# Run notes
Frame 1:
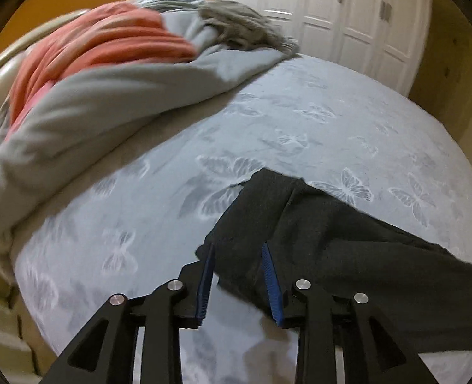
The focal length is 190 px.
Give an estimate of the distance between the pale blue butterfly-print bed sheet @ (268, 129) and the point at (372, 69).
around 1956 mm
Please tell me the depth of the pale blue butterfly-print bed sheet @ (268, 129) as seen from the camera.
around 388 mm
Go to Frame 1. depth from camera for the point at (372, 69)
around 1309 mm
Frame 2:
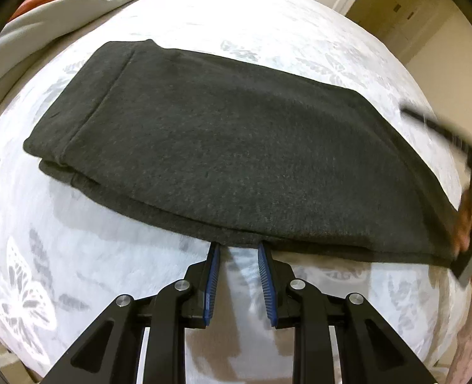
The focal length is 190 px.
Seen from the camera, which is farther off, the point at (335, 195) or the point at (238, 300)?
the point at (335, 195)
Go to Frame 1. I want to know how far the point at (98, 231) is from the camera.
around 220 mm
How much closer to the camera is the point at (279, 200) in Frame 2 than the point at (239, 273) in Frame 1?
47 mm
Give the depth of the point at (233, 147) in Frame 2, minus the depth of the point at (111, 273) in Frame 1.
-49 mm
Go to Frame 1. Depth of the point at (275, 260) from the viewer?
around 92 mm
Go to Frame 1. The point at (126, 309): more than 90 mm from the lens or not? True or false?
false
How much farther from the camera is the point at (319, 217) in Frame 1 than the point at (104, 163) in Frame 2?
102 mm
